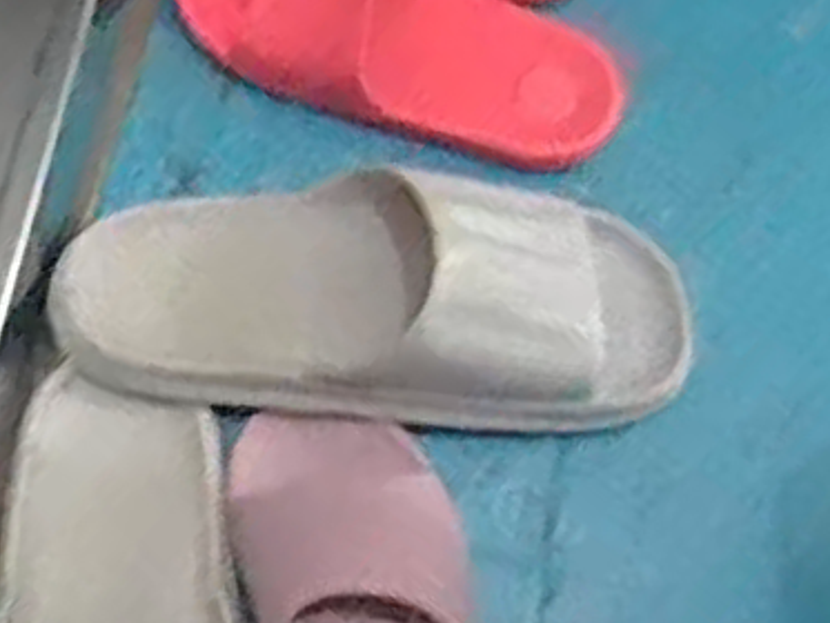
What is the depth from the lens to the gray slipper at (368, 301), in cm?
63.9
